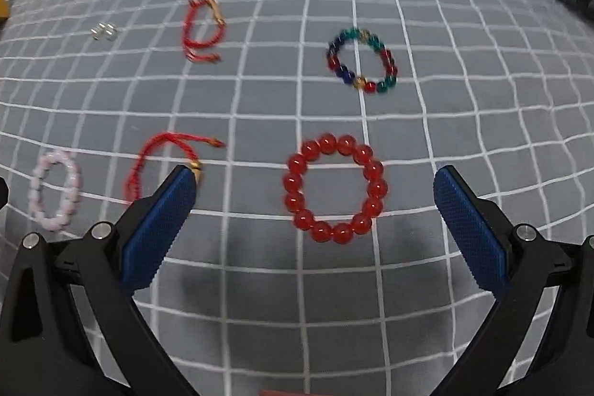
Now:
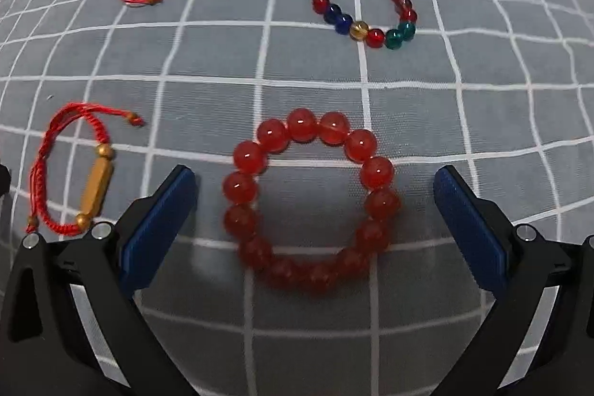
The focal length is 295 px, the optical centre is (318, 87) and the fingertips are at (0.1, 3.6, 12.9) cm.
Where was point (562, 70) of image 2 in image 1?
[506, 98]
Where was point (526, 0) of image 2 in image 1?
[482, 48]
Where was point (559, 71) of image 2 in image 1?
[502, 100]
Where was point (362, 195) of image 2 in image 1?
[365, 184]
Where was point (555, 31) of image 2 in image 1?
[504, 70]
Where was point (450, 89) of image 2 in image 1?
[419, 118]
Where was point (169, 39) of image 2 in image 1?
[231, 88]
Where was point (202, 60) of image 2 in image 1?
[258, 104]
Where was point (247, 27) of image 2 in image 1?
[286, 81]
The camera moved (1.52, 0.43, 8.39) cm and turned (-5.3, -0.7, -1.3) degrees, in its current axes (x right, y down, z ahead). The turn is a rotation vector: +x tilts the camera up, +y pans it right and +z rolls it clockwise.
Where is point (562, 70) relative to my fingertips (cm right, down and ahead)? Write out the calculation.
Same point in image 1: (506, 98)
Lens distortion: too large to triangulate
Depth ≈ 14.2 cm
Right of the camera ≈ 15.8 cm
Down from the camera ≈ -1.1 cm
From the fingertips = (right, down, depth) - fingertips = (15.8, -1.1, 14.2) - (0.1, 3.6, 12.9) = (15.7, -4.7, 1.3) cm
Is that point where the fingertips would close? no
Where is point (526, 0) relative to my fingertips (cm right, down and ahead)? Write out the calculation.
Same point in image 1: (482, 48)
Lens distortion: too large to triangulate
Depth ≈ 17.2 cm
Right of the camera ≈ 15.5 cm
Down from the camera ≈ -6.5 cm
From the fingertips = (right, down, depth) - fingertips = (15.5, -6.5, 17.2) - (0.1, 3.6, 12.9) = (15.4, -10.1, 4.3) cm
Is that point where the fingertips would close? no
